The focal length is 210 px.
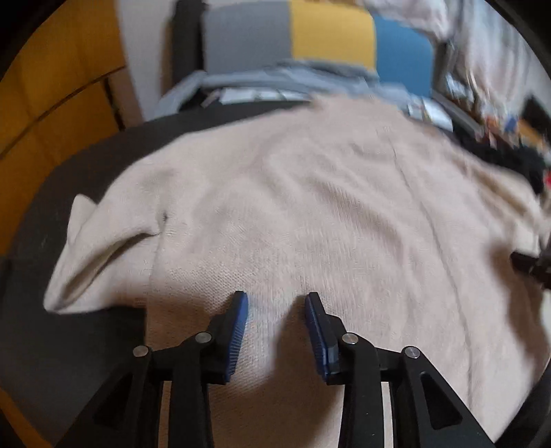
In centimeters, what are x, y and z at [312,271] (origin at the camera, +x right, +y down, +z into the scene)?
(2.5, 2.0, 13.7)

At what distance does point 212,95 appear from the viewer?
0.663 metres

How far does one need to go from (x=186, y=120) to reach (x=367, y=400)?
472 millimetres

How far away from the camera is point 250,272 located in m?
0.134

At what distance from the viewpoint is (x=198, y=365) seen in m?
0.062

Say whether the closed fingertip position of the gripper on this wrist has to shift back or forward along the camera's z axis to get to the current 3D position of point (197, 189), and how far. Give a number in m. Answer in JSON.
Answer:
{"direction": "forward", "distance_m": 0.049}

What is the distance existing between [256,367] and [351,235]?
0.113 m

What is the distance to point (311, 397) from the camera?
9.6cm

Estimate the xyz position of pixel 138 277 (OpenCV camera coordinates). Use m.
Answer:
(-0.101, 0.027, 0.133)

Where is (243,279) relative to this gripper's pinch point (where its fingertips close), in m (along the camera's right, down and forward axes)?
(-0.020, -0.011, 0.000)

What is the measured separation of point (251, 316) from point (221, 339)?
0.041 m

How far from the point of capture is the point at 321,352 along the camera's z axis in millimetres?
78

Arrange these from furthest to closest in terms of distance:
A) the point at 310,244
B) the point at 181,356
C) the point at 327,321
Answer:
the point at 310,244 → the point at 327,321 → the point at 181,356

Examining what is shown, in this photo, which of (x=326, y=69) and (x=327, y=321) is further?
(x=326, y=69)

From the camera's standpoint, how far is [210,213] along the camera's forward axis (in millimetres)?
164

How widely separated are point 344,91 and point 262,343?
2.899 ft

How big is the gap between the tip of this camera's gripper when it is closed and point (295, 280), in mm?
17

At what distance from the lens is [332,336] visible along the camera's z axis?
0.268 ft

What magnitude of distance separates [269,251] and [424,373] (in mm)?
117

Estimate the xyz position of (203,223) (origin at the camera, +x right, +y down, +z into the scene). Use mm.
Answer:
(-56, -14, 159)

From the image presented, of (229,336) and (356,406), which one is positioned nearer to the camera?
(356,406)

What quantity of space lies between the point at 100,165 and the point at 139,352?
384 mm

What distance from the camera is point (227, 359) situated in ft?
0.235

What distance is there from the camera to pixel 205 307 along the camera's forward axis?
0.121 meters

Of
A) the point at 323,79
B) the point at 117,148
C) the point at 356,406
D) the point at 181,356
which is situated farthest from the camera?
the point at 323,79

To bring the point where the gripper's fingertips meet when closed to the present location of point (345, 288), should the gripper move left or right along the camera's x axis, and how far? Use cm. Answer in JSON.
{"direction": "right", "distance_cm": 4.7}

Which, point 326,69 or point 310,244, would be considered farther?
point 326,69
